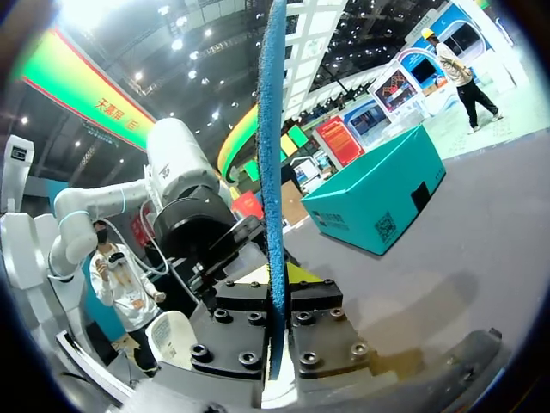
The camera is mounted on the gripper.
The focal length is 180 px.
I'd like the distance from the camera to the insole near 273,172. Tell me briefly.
Maybe 6.8 centimetres.
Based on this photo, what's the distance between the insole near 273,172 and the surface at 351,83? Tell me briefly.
About 1015.7 centimetres, straight-line.
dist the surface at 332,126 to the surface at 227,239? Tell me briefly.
801.3 centimetres
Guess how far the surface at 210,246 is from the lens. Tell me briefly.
The camera is 19.7 centimetres from the surface at 210,246.
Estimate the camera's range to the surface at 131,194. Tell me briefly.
It's 50.2 centimetres away.
